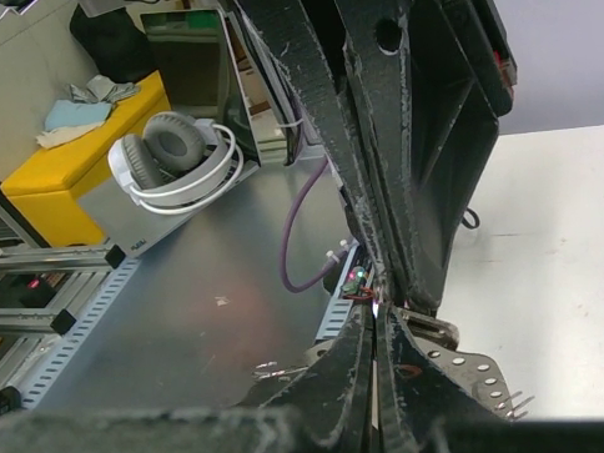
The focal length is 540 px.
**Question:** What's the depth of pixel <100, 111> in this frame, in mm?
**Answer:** Roughly 2664 millimetres.

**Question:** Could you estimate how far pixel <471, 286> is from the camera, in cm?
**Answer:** Maybe 54.4 centimetres.

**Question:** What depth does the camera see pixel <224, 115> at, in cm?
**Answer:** It's roughly 92.6 centimetres from the lens.

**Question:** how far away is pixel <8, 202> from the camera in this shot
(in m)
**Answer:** Roughly 2.588 metres from the viewpoint.

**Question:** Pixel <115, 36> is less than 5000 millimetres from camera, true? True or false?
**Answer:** True

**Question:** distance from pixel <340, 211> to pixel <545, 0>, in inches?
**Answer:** It comes to 14.6 inches.

